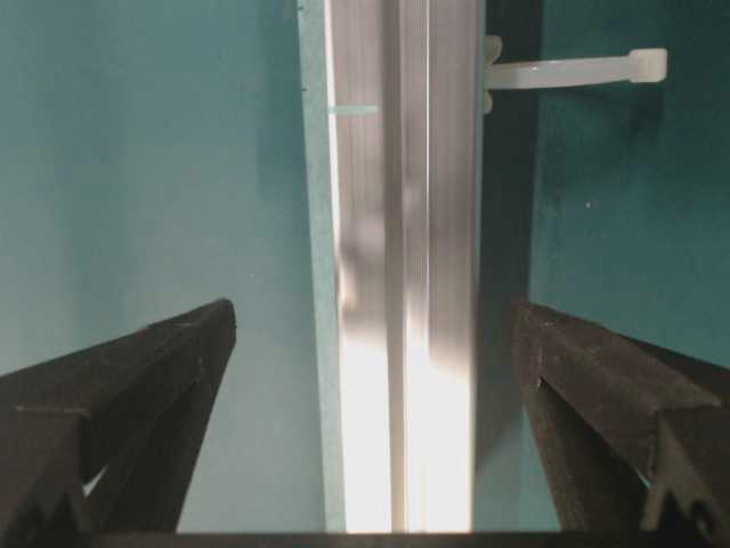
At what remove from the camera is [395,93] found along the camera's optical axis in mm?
139

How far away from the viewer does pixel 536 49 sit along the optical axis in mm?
184

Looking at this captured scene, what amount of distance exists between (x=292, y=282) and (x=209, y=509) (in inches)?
3.33

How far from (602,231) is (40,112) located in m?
0.153

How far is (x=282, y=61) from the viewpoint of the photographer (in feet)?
0.618

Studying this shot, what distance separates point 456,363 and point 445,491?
33 millimetres

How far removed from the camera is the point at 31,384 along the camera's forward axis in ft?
0.306

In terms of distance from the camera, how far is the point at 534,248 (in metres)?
0.203

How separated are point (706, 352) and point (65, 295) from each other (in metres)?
0.185

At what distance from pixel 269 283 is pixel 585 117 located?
9.6 centimetres

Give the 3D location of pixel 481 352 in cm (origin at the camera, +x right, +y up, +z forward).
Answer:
(3.5, -2.0, 21.5)

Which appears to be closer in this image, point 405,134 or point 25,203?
point 405,134

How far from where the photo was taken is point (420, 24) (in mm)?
136

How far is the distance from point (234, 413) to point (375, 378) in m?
0.083

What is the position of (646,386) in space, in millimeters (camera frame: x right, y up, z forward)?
(36, -13, 94)

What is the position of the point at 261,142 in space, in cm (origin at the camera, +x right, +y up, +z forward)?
(-2.6, 3.8, 19.6)

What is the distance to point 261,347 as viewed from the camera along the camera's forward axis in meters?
0.219

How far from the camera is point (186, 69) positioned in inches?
7.47

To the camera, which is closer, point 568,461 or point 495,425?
point 568,461

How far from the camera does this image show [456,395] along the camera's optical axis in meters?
0.159

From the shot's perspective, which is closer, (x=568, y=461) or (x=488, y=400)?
(x=568, y=461)
